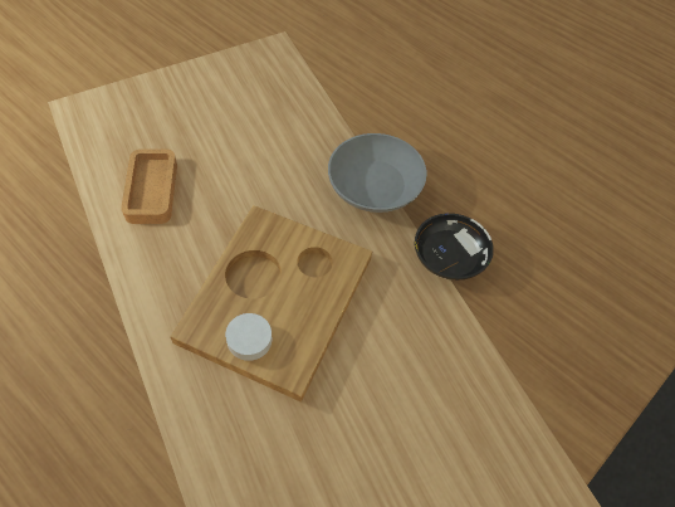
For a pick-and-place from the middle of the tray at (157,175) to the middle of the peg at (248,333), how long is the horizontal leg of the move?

20 cm.

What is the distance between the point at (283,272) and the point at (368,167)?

15 cm.

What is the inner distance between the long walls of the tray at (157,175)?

3 cm.

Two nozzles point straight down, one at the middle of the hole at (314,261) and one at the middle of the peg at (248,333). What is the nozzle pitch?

9 cm.

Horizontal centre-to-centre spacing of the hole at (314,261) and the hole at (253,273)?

6 cm.

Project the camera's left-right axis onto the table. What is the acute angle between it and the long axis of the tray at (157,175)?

88 degrees.

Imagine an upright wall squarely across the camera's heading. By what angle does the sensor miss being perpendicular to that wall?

33 degrees.

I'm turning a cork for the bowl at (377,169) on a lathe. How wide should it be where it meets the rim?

9 cm.

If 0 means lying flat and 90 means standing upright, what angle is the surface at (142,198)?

0 degrees.

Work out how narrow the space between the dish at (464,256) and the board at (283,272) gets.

4 cm.

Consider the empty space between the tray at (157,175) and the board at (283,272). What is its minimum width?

7 cm.

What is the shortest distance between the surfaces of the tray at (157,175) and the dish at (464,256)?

23 cm.

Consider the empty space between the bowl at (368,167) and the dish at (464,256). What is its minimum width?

2 cm.

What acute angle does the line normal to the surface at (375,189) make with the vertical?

0 degrees.

